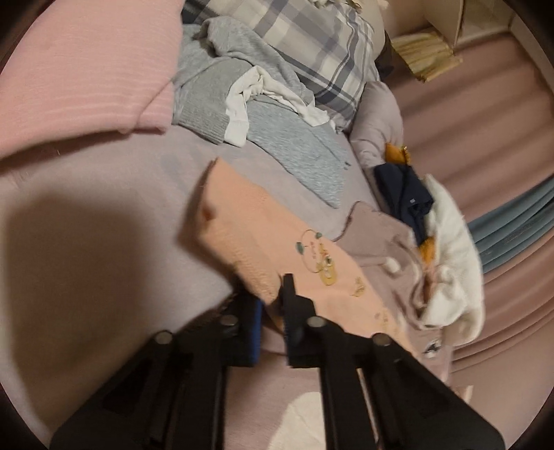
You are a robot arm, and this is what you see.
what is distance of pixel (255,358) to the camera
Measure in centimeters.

Looks like 6 cm.

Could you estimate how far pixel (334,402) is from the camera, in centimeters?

It's about 4 cm away.

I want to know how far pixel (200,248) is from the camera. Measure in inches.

Its depth is about 4 in.

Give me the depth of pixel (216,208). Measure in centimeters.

Estimated at 9 cm.

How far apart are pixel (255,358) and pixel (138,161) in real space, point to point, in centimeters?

The distance is about 10 cm.

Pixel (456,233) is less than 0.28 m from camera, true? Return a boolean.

False

